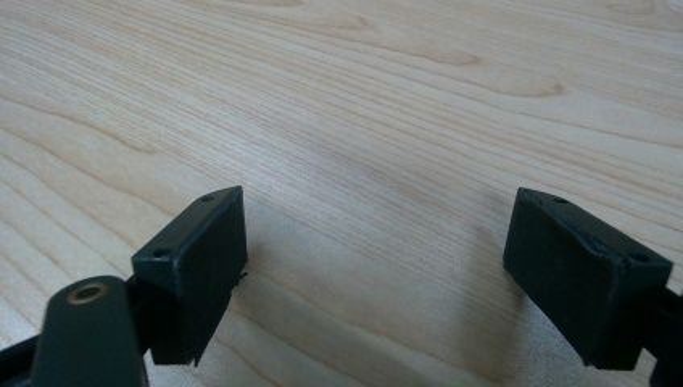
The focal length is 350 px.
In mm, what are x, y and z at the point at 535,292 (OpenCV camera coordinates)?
(44, 22, 79)

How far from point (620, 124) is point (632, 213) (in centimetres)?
3.6

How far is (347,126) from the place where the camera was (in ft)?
0.419

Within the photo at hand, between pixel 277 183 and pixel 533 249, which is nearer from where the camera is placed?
pixel 533 249

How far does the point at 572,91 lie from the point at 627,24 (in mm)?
51

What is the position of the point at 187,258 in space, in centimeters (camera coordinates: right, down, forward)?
(-2.9, 1.2, 6.5)

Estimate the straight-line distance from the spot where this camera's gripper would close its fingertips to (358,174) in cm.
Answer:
1.6

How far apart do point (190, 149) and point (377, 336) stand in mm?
88

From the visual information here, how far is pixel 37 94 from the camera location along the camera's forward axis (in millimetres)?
137

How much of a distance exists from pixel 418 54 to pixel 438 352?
0.369 ft

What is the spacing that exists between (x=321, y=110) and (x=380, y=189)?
0.129ft

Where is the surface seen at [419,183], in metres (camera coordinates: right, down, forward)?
(0.027, -0.004, 0.117)

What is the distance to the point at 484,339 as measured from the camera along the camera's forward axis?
0.310ft

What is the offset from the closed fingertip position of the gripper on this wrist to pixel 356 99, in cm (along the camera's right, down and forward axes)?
(-0.3, -4.5, 2.1)

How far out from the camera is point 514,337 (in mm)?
95

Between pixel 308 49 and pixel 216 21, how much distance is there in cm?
4.6

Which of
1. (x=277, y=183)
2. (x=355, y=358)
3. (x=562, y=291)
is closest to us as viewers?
(x=562, y=291)

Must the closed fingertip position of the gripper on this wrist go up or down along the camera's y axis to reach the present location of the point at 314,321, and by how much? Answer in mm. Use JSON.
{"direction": "down", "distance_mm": 27}

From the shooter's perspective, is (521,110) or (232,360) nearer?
(232,360)

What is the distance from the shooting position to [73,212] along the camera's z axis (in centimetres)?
11.3

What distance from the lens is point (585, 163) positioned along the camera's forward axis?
11.9cm

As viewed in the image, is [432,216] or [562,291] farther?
[432,216]

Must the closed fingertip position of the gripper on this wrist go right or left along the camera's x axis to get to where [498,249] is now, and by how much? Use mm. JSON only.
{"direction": "right", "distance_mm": 39}

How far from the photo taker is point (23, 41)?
15.1cm

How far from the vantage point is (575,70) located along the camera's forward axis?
13.9 centimetres

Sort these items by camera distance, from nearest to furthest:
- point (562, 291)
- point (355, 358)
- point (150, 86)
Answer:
point (562, 291) < point (355, 358) < point (150, 86)

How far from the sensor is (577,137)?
0.407 feet
